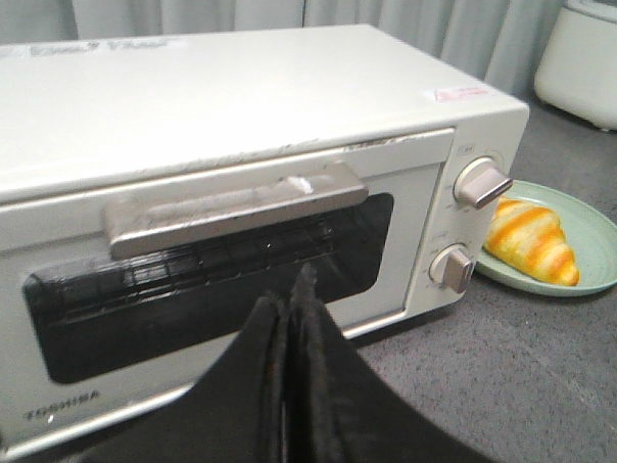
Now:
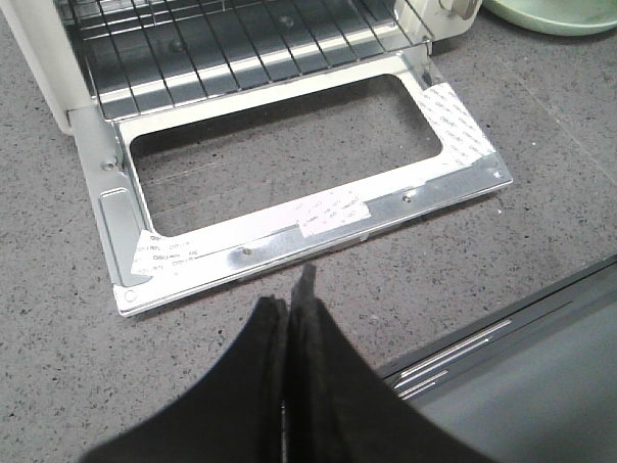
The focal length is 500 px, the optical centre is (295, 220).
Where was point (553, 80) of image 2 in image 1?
[562, 347]
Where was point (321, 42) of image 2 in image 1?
hidden
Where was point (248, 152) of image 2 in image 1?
hidden
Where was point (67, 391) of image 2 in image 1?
out of view
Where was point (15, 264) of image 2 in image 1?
out of view
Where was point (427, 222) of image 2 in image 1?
out of view
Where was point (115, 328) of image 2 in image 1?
out of view
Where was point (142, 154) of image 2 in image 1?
hidden
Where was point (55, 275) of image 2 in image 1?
out of view
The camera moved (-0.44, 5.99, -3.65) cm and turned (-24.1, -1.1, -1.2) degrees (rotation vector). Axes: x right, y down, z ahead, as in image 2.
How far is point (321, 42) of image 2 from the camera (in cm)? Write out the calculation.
Match in image 1: hidden, so can't triangulate
Estimated depth ≈ 41.9 cm
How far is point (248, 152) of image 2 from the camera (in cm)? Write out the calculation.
Match in image 1: hidden, so can't triangulate
Estimated depth ≈ 40.7 cm
